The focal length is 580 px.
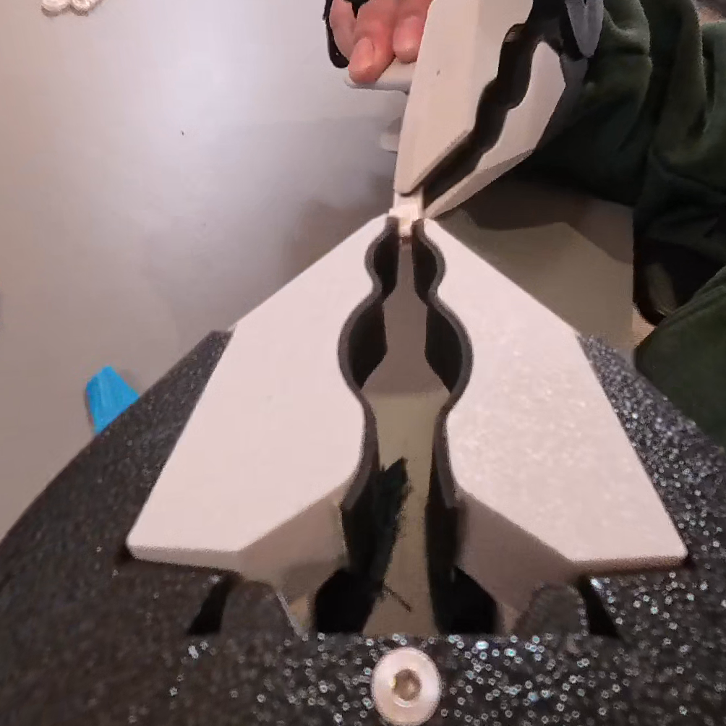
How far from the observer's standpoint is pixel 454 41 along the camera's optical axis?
15.4 cm

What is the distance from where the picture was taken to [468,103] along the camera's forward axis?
0.509 feet

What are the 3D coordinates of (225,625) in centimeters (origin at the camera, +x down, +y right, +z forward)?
(2.5, -1.3, 6.2)

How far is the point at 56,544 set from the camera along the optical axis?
0.070 meters

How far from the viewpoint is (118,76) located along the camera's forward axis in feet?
0.895

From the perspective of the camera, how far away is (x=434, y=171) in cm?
15.9

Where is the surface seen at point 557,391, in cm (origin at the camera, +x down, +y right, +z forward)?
(0.3, 2.9, 8.5)

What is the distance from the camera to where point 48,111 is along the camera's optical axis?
247 mm

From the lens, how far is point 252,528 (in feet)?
0.231

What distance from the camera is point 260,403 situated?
85 mm

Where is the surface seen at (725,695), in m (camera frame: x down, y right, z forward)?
(0.028, 0.031, 0.052)

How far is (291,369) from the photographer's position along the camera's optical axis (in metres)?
0.090
